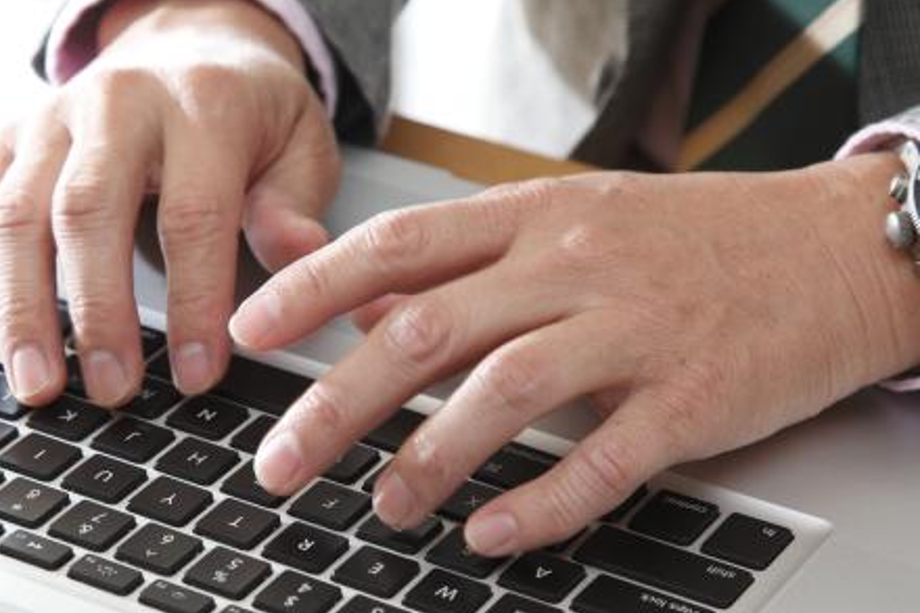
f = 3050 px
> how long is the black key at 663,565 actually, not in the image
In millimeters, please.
38 mm
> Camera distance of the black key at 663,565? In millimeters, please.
691 mm
